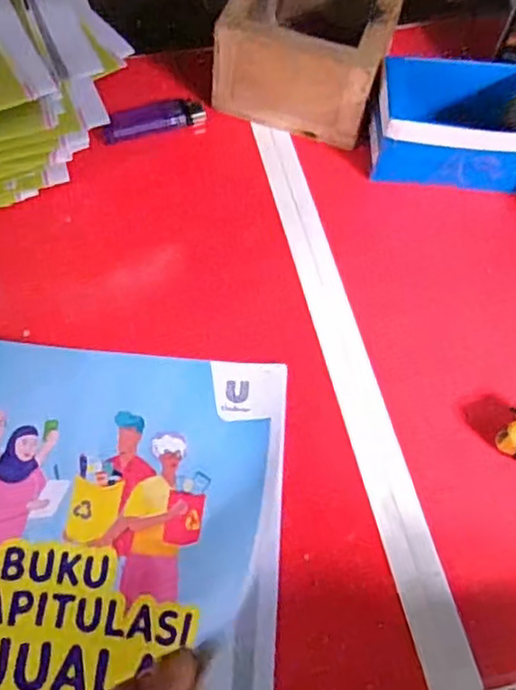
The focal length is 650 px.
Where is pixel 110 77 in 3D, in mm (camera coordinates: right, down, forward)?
(-115, -208, 486)

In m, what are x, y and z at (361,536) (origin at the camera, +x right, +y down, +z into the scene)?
(0.058, 0.107, 0.374)

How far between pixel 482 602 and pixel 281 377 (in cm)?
19.5

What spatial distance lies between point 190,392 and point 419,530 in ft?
0.506

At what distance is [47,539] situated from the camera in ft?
1.171

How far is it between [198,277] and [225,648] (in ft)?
0.737

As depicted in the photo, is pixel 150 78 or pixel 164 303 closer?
pixel 164 303

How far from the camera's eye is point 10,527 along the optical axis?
1.173 feet

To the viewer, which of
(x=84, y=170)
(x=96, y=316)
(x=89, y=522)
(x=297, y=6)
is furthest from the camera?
(x=297, y=6)

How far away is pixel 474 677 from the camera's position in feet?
1.124

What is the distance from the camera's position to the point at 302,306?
43.6 cm

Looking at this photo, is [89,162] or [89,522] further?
[89,162]

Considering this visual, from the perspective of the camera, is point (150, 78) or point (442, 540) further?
point (150, 78)

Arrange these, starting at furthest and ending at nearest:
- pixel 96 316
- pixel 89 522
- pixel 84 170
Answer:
pixel 84 170 > pixel 96 316 > pixel 89 522

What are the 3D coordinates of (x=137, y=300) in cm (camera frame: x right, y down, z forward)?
(-8.1, -3.0, 42.8)

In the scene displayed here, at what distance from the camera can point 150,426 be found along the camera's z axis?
390 mm

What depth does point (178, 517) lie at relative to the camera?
1.205ft

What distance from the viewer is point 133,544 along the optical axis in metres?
0.359

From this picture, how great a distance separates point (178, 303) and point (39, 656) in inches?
8.49

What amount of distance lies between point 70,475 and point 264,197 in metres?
0.238

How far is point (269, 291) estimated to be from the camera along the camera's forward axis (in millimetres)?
442

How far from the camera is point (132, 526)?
1.192ft

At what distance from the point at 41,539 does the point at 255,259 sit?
22.4 cm
